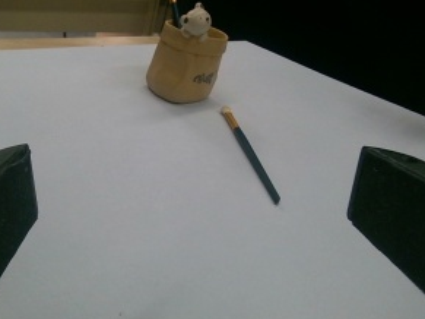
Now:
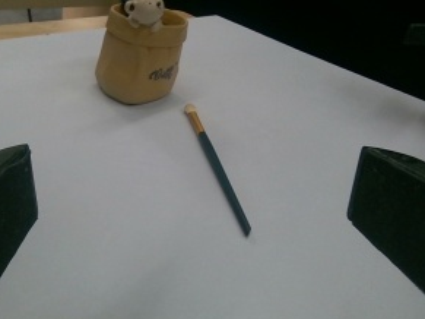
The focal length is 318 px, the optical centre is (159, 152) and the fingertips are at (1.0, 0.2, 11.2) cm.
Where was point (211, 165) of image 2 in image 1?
[246, 153]
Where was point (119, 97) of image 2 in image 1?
[166, 96]
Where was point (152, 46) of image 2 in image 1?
[198, 53]
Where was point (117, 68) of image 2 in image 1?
[167, 70]
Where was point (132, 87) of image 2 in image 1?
[178, 87]
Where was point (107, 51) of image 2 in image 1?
[159, 58]
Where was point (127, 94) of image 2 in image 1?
[174, 94]
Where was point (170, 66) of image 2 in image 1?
[211, 72]
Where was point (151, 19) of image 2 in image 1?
[200, 31]
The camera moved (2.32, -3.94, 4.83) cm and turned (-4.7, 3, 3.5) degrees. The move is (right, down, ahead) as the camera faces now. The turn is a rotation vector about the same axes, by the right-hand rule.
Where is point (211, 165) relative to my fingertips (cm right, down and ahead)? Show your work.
Match in image 1: (246, 153)
Lens distortion: small
With the camera's turn undone = (246, 153) rotated by (4.7, -3, -3.5) degrees = (228, 122)
Disparity in y = 122 - 165 = -43 px
Pixels from centre = 122 - 152 = -30 px
Depth = (focal length · move down - pixels from centre · move ahead) / disparity = (318 · (-3.94) - (-30) · 4.83) / (-43) = (-1252.92 - (-144.9)) / (-43) = -1108.02 / (-43) = 25.8 cm
Right of the camera = (x - centre x) · depth / focal length = (211 - 159) · 25.8 / 318 = 4.2 cm
Down from the camera = (y - centre y) · depth / focal length = (165 - 152) · 25.8 / 318 = 1.1 cm
From the fingertips = (right, down, depth) - fingertips = (4.2, 1.1, 25.8) - (1.0, 0.2, 11.2) = (3.2, 0.9, 14.6) cm
Between the fingers? no
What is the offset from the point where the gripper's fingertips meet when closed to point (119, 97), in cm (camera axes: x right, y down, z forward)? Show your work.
Match in image 1: (166, 96)
Lens distortion: small
With the camera's turn undone = (166, 96) rotated by (4.7, -3, -3.5) degrees = (145, 69)
Disparity in y = 69 - 97 = -28 px
Pixels from centre = 69 - 152 = -83 px
Depth = (focal length · move down - pixels from centre · move ahead) / disparity = (318 · (-3.94) - (-83) · 4.83) / (-28) = (-1252.92 - (-400.89)) / (-28) = -852.03 / (-28) = 30.4 cm
Right of the camera = (x - centre x) · depth / focal length = (119 - 159) · 30.4 / 318 = -3.8 cm
Down from the camera = (y - centre y) · depth / focal length = (97 - 152) · 30.4 / 318 = -5.3 cm
From the fingertips = (right, down, depth) - fingertips = (-3.8, -5.3, 30.4) - (1.0, 0.2, 11.2) = (-4.8, -5.5, 19.2) cm
Between the fingers? no
